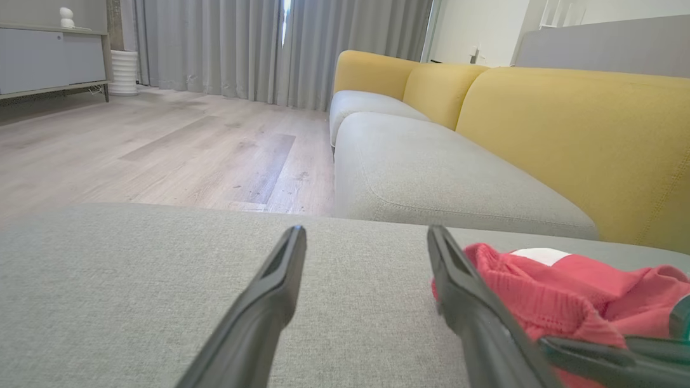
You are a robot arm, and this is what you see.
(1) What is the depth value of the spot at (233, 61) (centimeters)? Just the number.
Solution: 335.7
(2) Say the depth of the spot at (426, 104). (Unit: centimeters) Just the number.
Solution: 204.6
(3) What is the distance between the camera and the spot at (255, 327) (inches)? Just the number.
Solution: 2.6
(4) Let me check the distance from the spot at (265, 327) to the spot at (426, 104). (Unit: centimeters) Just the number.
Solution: 214.5
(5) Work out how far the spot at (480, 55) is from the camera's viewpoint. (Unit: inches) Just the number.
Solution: 81.4
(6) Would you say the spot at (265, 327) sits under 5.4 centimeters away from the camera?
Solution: no
